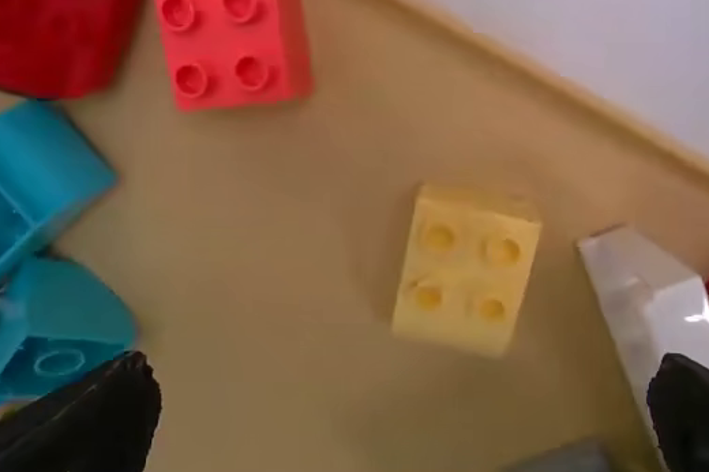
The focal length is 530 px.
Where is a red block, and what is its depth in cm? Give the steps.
Position in the image: (233, 37)
Edge pixels: (164, 51), (304, 29)
Apparent span = sqrt((304 - 164)**2 + (51 - 29)**2) = 142 px
Real span ~ 3.6 cm
Depth = focal length * real span / apparent span = 530 * 3.6 / 142 = 13.4 cm
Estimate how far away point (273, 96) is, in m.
0.135
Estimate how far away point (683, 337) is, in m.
0.119
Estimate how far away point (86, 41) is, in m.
0.138
